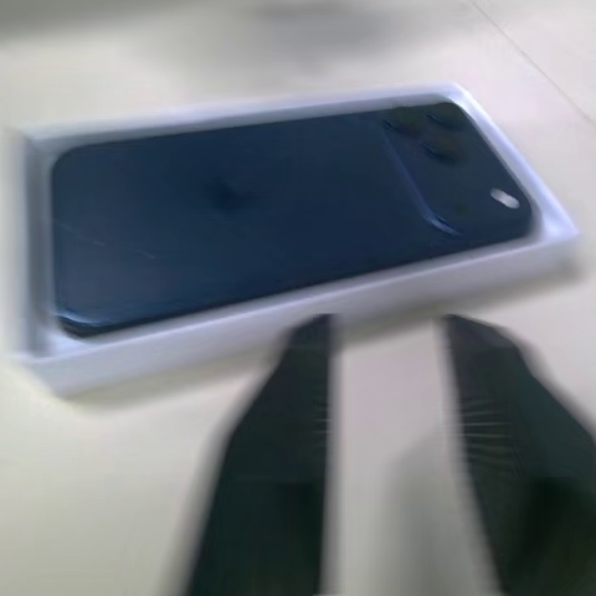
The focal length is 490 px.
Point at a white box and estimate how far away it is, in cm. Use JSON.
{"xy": [75, 365], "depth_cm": 12.2}
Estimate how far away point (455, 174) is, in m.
0.178
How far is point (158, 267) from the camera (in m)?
0.133
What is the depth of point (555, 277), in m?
0.177
